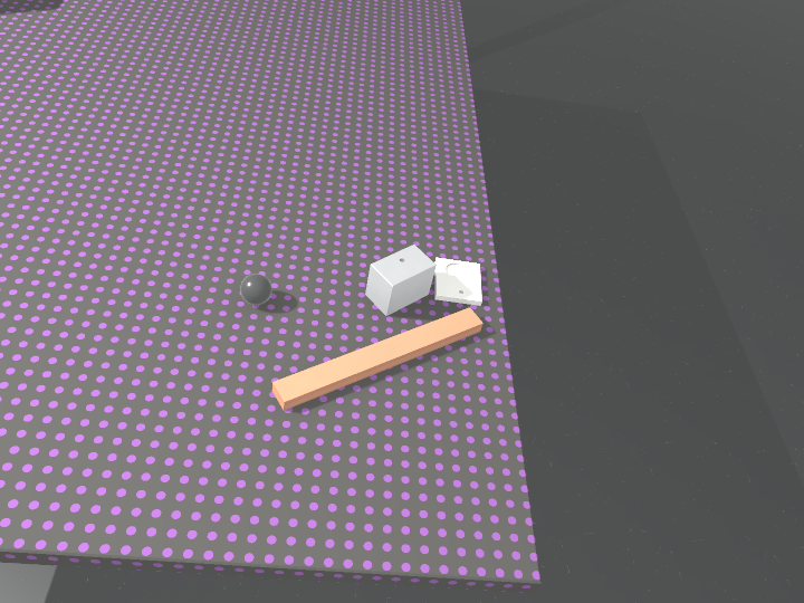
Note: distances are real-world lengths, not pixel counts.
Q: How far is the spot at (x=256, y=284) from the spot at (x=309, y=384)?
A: 15.3cm
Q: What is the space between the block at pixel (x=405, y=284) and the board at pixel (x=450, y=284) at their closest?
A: 0.9cm
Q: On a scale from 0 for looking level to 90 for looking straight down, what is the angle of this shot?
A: 46°
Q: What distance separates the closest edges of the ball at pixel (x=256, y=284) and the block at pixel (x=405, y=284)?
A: 12.4cm
